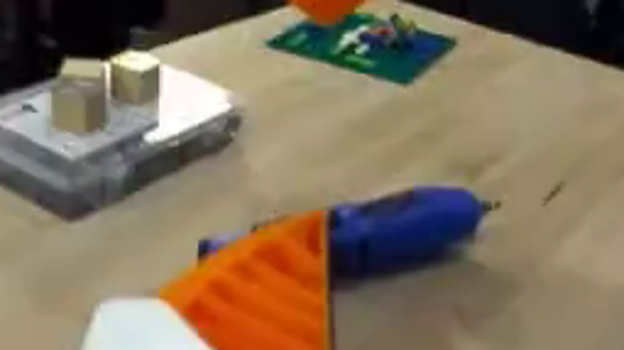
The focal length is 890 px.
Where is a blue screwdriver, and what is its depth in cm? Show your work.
Location: (397, 231)
Edge pixels: (403, 190), (420, 264)
Size in pixels = √((420 − 403)² + (264 − 190)²) = 76 px
Physical size ≈ 5.0 cm
Depth = focal length × physical size ÷ size in pixels = 890 × 5.0 ÷ 76 = 58.6 cm
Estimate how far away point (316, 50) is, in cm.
90.6
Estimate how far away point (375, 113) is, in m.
0.80
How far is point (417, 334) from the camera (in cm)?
52.9
